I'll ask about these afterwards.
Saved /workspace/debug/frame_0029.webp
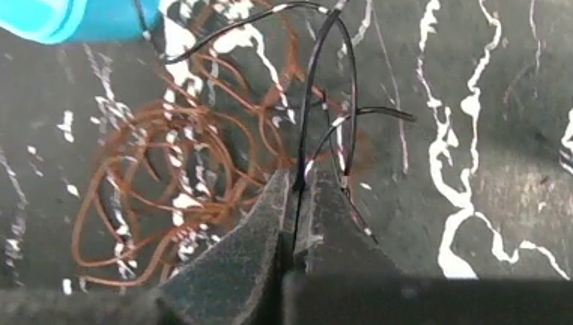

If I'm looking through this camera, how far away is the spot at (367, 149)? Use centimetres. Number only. 27.7
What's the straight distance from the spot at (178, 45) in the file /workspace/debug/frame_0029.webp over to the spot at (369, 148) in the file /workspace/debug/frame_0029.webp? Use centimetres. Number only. 10.6
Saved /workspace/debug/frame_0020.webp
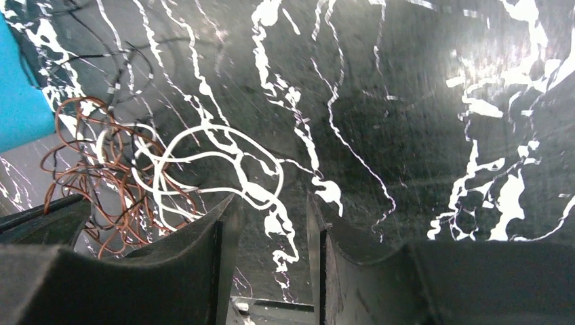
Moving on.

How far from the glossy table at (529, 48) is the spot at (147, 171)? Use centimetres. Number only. 23.1
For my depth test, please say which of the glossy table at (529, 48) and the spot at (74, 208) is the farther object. spot at (74, 208)
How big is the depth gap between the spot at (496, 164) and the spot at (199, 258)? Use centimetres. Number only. 5.2
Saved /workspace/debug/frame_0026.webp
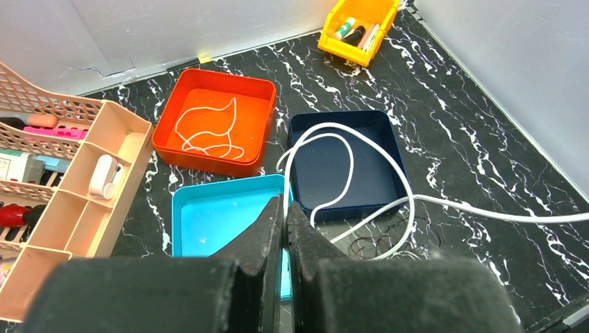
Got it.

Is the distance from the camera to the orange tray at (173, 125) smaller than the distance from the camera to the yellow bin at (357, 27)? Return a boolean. true
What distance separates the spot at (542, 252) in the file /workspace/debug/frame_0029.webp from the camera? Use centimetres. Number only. 25.1
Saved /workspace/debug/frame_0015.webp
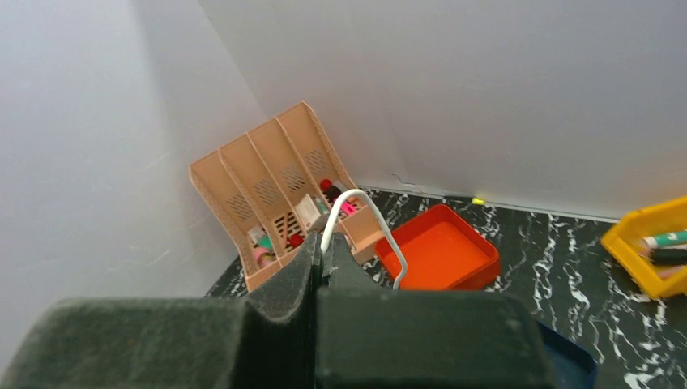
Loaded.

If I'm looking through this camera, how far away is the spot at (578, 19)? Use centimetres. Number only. 49.1
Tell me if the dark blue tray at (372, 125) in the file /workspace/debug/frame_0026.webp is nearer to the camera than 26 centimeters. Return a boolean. false
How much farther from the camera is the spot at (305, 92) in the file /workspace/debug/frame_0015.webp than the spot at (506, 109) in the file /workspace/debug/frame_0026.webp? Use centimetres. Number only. 23.4
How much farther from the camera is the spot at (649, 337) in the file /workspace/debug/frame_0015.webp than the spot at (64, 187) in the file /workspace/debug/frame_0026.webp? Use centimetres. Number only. 8.1
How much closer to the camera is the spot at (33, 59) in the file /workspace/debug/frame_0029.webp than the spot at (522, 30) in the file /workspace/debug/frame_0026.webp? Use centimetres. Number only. 23.3
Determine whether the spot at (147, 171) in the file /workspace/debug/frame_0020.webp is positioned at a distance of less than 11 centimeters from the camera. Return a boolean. false
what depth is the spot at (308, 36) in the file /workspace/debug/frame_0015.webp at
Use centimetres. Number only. 75.9
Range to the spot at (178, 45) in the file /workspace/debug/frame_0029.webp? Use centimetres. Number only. 31.1
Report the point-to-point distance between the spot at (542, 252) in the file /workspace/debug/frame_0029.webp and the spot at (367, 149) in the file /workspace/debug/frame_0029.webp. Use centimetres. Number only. 8.1
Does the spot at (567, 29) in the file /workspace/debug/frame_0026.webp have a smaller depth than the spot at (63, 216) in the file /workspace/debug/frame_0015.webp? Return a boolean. true
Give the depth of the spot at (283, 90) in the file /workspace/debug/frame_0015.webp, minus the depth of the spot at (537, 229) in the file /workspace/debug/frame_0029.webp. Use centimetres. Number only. 67.4
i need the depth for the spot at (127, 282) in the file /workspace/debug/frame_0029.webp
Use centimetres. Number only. 35.5
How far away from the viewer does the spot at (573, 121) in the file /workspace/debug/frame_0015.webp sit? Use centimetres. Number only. 59.1
